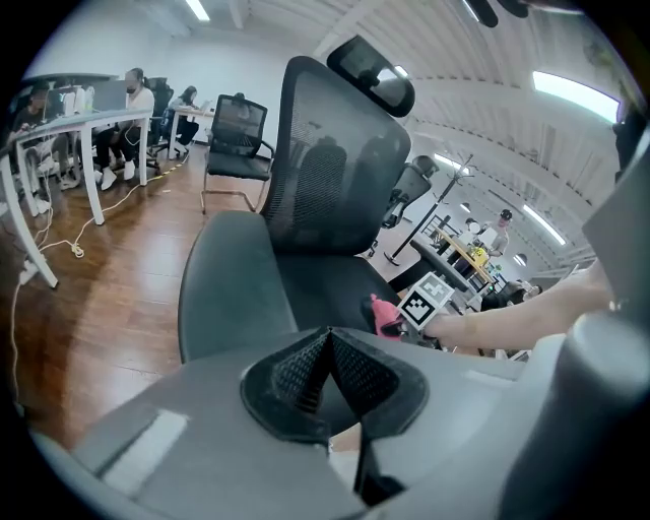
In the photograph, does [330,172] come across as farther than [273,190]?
Yes

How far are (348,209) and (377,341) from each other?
1.367ft

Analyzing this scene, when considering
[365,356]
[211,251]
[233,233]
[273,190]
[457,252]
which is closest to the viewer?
[365,356]

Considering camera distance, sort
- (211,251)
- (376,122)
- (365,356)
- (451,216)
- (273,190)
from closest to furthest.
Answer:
1. (365,356)
2. (211,251)
3. (273,190)
4. (376,122)
5. (451,216)

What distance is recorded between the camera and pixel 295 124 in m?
0.279

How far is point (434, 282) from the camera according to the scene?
25.5cm

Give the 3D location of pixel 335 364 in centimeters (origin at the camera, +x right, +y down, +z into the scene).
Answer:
(0.6, 7.5, 9.4)

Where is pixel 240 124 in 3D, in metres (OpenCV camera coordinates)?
(-0.739, -1.139, 0.961)

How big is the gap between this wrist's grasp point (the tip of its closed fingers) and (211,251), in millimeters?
123

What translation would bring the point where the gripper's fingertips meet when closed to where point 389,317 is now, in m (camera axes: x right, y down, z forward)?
(0.156, 0.105, 0.259)

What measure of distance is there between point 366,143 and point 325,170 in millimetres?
160

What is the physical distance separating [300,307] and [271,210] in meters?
0.231

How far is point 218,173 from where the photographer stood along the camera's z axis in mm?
818

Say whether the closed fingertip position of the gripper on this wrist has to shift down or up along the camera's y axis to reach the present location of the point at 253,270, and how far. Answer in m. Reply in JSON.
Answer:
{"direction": "up", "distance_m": 0.042}

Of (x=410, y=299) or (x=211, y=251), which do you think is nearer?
(x=211, y=251)

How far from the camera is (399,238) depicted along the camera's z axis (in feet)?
9.535

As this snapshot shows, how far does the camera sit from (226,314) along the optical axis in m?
0.085

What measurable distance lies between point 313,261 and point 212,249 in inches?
14.47

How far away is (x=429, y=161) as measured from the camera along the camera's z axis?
3.485ft

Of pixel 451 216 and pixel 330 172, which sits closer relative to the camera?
pixel 330 172

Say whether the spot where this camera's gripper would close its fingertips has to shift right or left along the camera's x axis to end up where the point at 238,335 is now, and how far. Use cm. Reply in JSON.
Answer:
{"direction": "left", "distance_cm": 6.1}

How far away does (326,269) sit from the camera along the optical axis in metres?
0.474

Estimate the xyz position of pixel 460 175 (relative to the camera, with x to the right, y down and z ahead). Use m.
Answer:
(1.522, -0.933, 1.286)

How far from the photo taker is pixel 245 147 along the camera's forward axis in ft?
3.617

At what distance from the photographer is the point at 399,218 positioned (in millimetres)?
1565

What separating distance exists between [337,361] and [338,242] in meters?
0.436

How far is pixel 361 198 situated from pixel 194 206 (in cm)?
136.5
